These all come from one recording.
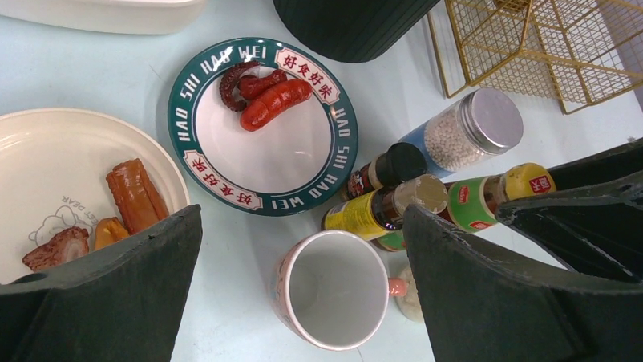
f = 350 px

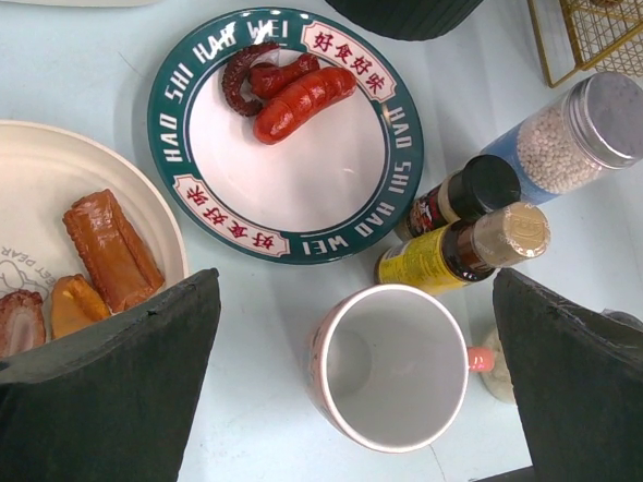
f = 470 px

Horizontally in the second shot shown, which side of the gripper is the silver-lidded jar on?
Right

